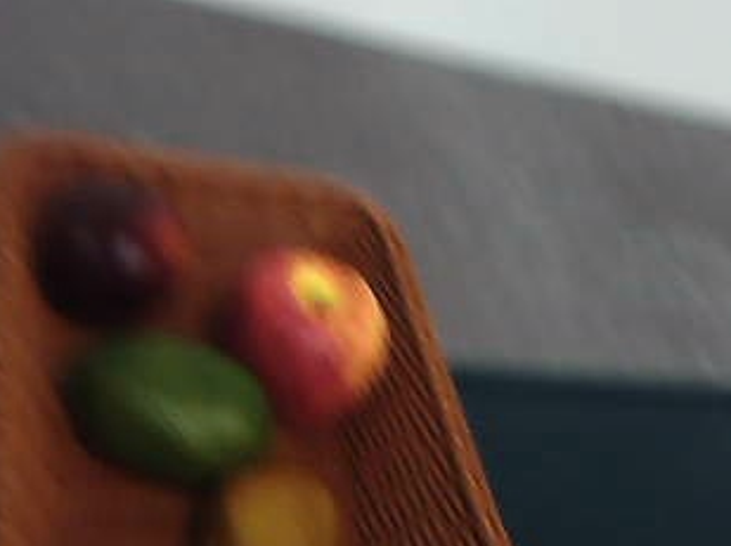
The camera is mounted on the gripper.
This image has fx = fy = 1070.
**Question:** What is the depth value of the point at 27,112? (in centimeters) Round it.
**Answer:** Somewhere near 61 cm.

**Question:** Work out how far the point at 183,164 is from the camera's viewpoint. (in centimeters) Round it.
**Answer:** Depth: 51 cm.

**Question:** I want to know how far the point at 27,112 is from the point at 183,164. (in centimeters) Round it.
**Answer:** Roughly 14 cm.

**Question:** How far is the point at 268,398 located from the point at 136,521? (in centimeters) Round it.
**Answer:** About 7 cm, straight-line.

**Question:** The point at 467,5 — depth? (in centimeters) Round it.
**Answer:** 83 cm from the camera.

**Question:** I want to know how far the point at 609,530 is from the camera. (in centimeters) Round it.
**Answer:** That's 52 cm.

